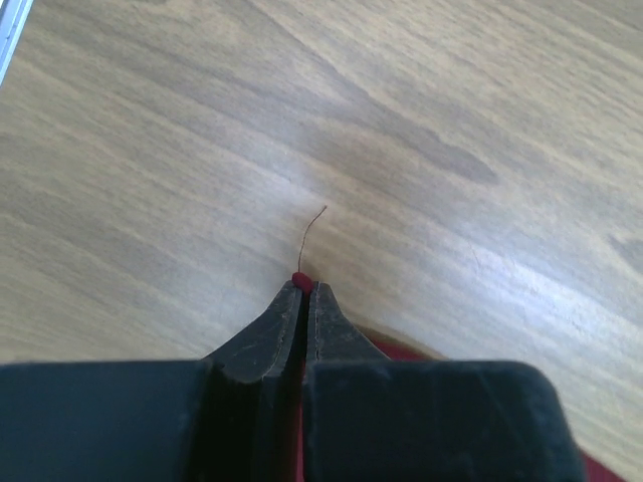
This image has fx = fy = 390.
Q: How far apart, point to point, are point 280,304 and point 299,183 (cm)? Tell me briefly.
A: The distance of point 280,304 from point 299,183 is about 5 cm.
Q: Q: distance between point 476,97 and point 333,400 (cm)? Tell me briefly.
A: The distance separating point 476,97 and point 333,400 is roughly 14 cm.
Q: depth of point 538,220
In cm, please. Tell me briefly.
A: From the viewpoint of this photo, point 538,220 is 15 cm away.
